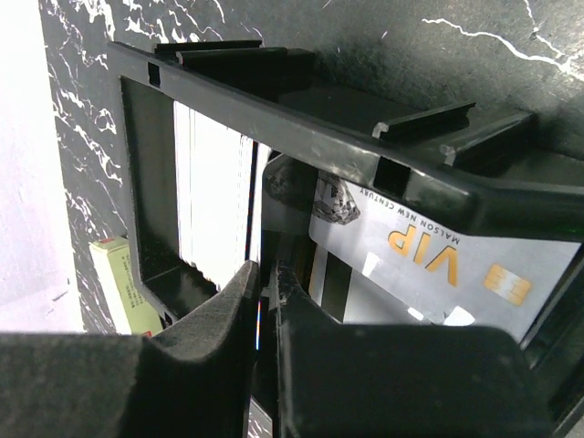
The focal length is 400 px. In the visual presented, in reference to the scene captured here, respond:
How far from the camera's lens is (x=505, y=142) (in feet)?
0.35

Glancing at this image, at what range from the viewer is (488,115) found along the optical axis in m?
0.12

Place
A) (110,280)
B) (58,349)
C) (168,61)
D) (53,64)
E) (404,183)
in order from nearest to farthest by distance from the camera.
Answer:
(58,349) < (404,183) < (168,61) < (110,280) < (53,64)

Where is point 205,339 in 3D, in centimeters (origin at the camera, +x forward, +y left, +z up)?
(7.5, 1.7, -2.3)

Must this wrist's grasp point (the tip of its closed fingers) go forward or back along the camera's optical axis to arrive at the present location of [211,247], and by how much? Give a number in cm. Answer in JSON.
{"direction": "forward", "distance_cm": 3.0}

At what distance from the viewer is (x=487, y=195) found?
0.223 ft

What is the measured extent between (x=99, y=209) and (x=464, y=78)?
41.5cm

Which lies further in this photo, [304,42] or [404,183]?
[304,42]

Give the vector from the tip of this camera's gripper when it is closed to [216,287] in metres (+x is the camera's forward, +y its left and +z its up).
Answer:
(0.045, 0.026, -0.015)

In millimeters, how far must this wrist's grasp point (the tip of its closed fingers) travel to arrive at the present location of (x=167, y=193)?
67

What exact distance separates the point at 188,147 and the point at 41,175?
0.45m

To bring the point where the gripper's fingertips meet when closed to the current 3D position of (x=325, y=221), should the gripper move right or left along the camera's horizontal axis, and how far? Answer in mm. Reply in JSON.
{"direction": "right", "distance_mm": 23}

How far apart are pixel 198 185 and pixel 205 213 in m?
0.01

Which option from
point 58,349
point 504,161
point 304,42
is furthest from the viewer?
point 304,42

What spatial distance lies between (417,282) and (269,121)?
0.222ft

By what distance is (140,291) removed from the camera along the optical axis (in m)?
0.20

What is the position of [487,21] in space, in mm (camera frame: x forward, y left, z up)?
(127, -62, 63)

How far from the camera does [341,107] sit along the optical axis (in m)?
0.13

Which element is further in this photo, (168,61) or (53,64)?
(53,64)

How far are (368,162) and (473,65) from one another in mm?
79

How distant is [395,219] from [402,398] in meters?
0.10

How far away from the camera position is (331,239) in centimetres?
14.6

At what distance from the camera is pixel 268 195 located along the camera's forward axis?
0.14 meters

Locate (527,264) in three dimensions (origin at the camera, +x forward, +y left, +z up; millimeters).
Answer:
(98, -58, -11)

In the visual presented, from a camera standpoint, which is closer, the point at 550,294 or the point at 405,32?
the point at 550,294

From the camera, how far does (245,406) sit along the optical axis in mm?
103

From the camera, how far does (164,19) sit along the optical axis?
0.25 metres
